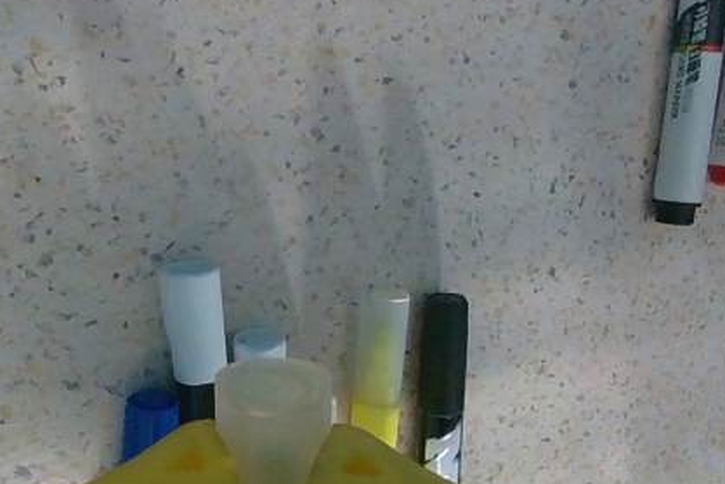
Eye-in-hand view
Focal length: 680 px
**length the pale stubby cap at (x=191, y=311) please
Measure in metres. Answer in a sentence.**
The longest visible dimension of the pale stubby cap at (x=191, y=311) is 0.033 m.

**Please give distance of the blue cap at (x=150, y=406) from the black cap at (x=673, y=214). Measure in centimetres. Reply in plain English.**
Straight-line distance, the blue cap at (x=150, y=406) to the black cap at (x=673, y=214): 20.6 cm.

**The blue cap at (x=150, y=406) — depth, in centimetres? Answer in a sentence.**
The camera is separated from the blue cap at (x=150, y=406) by 17.9 cm.

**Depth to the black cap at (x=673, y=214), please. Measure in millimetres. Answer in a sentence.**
The black cap at (x=673, y=214) is at a depth of 252 mm.

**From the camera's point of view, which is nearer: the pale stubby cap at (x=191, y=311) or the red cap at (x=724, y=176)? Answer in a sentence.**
In the depth comparison of the pale stubby cap at (x=191, y=311) and the red cap at (x=724, y=176), the closer one is the pale stubby cap.

